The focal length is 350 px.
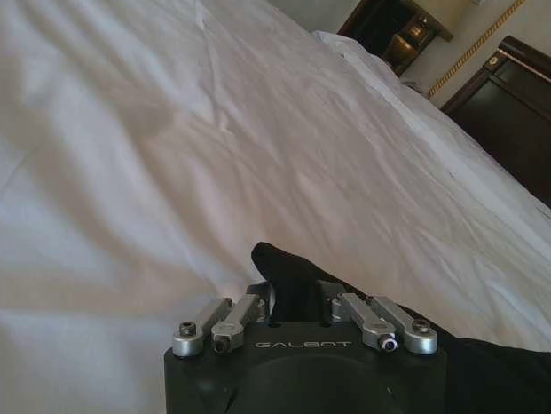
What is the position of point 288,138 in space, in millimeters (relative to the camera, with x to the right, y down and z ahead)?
(17, -89, 452)

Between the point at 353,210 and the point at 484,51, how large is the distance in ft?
7.651

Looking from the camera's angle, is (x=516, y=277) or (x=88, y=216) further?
(x=516, y=277)

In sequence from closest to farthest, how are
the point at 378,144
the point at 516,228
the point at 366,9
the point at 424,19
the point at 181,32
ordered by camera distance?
the point at 181,32
the point at 378,144
the point at 516,228
the point at 424,19
the point at 366,9

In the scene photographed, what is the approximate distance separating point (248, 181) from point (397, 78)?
65.73 inches

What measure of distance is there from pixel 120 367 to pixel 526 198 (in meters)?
1.156

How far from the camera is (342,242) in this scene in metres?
0.345

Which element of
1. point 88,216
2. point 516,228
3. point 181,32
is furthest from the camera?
point 516,228

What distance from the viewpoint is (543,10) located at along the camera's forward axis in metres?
1.965

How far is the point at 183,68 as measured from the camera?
0.389 meters

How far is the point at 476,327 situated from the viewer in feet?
1.408

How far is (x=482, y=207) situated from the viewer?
87.5 cm

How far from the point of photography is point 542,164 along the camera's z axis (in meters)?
1.720

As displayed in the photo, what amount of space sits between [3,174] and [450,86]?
102.17 inches

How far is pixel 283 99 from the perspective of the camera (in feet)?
1.785

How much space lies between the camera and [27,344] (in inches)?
5.32

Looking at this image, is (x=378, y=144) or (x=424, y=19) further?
(x=424, y=19)

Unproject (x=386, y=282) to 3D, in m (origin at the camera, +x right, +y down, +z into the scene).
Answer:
(0.113, 0.077, 0.357)

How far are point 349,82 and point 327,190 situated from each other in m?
0.681

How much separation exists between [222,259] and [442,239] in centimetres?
47.7

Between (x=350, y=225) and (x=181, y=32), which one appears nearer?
(x=350, y=225)

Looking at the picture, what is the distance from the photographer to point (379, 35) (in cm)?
331.9

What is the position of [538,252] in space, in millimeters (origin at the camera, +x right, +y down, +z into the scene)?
(641, 112, 846)
